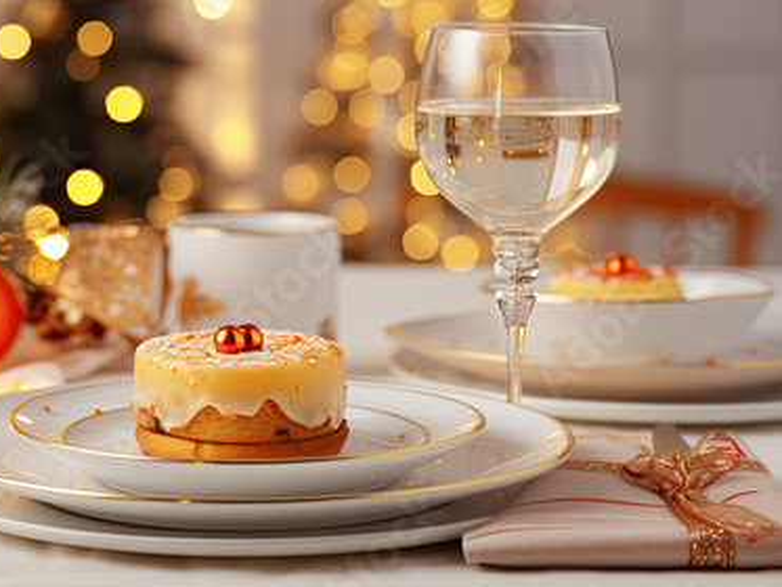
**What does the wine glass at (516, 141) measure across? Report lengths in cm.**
9.2

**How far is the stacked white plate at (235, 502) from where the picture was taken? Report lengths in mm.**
750

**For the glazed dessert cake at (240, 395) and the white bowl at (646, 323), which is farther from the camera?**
white bowl

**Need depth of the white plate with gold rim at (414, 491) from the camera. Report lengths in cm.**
76.1

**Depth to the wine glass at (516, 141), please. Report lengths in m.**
0.906

